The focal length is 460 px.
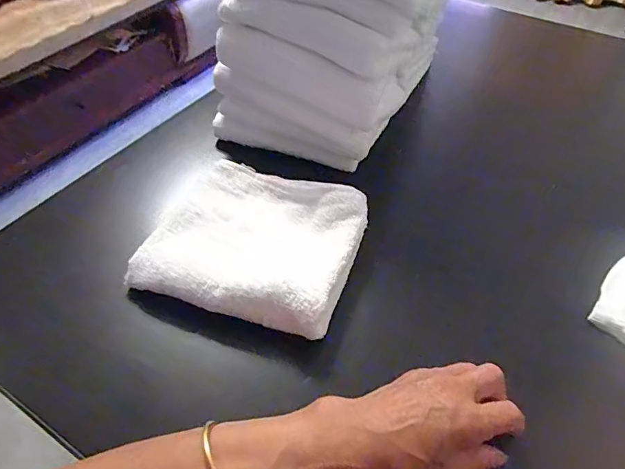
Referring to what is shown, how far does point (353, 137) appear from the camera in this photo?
51.2 cm

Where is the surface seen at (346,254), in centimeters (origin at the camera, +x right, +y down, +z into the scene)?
(3.1, 1.8, 42.6)

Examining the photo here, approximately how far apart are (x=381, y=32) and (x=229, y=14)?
0.167 meters

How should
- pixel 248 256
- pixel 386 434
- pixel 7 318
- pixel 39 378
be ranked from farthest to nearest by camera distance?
1. pixel 39 378
2. pixel 7 318
3. pixel 248 256
4. pixel 386 434

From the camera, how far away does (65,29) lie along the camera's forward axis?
1514 millimetres

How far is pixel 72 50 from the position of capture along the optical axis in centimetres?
167.8

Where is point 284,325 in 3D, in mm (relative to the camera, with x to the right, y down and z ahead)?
(-24, 78, 393)

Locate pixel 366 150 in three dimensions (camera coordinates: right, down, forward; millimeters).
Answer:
(64, -101, 551)

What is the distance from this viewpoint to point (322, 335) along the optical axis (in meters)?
0.401

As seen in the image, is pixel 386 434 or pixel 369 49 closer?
pixel 386 434

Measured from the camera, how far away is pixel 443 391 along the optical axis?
325mm

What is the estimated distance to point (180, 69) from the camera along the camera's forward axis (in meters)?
2.202

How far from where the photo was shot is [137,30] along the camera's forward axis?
6.228 feet

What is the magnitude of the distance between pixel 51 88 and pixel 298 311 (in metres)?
1.703

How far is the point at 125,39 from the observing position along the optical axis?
187.8 cm

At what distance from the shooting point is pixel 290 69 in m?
0.525

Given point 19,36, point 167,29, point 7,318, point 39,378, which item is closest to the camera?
point 7,318

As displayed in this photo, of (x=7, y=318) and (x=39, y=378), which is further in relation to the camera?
(x=39, y=378)

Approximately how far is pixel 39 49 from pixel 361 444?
1.691 metres

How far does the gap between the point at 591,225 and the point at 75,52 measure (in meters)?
2.364

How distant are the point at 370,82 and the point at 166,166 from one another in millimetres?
553

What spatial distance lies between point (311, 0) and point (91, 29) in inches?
61.07

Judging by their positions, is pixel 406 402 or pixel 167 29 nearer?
pixel 406 402
